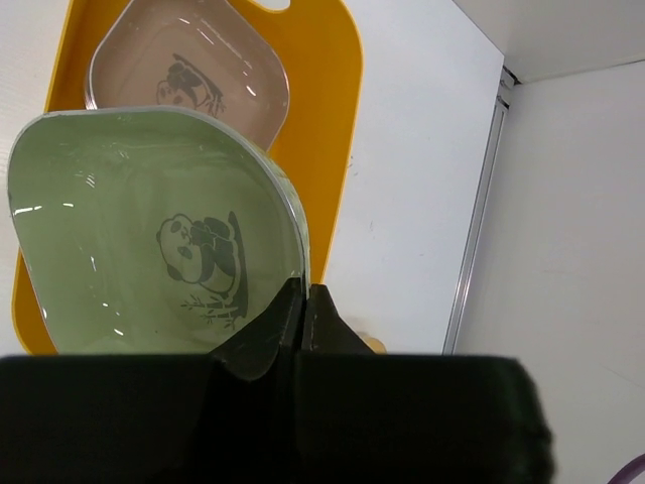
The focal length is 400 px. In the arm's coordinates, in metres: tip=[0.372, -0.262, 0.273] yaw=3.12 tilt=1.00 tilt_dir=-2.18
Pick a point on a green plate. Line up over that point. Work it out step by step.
Green plate: at (162, 229)
Going straight down, the gripper lands at: (267, 279)
Gap right in the image: about -0.030 m
Gap up in the image: about 0.020 m
Image right, in the arm's axes = (cos(yaw), sin(yaw)) = (cos(3.12), sin(3.12)) = (-1.000, 0.022)
Image up, in the arm's axes = (-sin(yaw), cos(yaw)) = (-0.022, -1.000)
Move = gap right * image right + gap up * image up = -0.030 * (-1.000, 0.022) + 0.020 * (-0.022, -1.000) = (0.030, -0.021) m
Target = tip + move = (0.372, -0.262) + (0.030, -0.021) = (0.402, -0.283) m
Distance to move = sqrt(0.030^2 + (-0.021)^2) = 0.037 m
Lined up already (within 0.02 m)? 0.037 >= 0.02, so no
